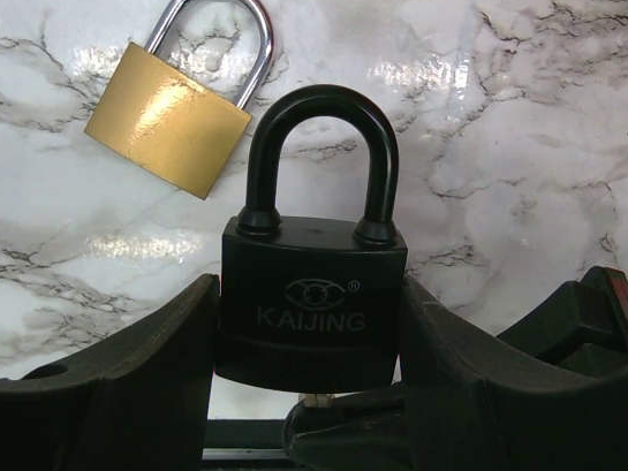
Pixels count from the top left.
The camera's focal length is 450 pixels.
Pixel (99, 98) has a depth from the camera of 9.1 in.
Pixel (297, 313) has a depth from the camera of 5.0 in.
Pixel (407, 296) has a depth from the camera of 4.8 in.
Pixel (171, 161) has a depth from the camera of 8.8 in.
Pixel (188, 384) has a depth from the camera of 4.2 in.
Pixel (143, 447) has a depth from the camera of 3.2 in.
